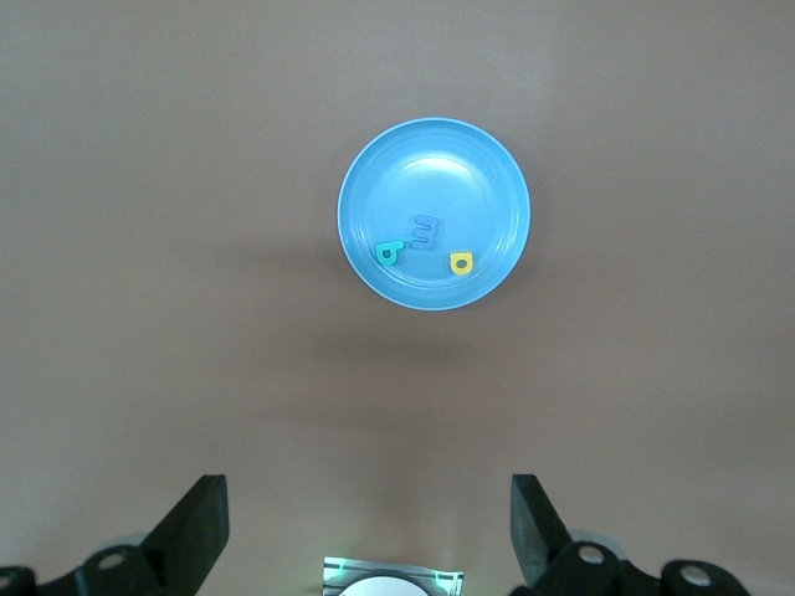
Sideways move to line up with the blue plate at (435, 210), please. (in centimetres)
Right by 4.6 cm
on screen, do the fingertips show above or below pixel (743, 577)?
Above
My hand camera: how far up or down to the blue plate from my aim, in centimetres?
Up by 13.0 cm
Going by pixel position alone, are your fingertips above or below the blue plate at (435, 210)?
Below
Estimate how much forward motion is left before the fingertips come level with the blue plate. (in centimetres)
36.0 cm
